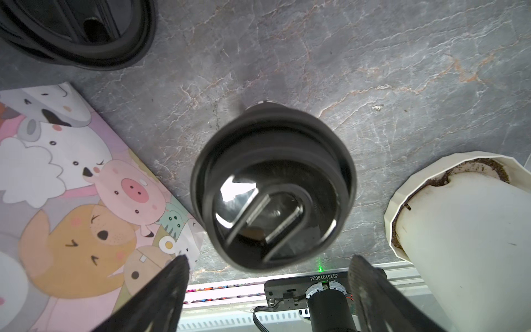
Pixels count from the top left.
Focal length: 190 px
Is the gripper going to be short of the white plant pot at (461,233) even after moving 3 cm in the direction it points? Yes
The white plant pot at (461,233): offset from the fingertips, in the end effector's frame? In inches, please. 7.3 in to the right, 2.0 in down, 2.8 in forward
